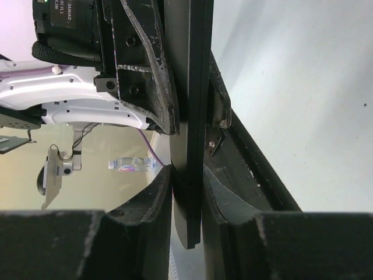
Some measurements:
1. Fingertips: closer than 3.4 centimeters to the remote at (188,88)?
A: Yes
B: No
B
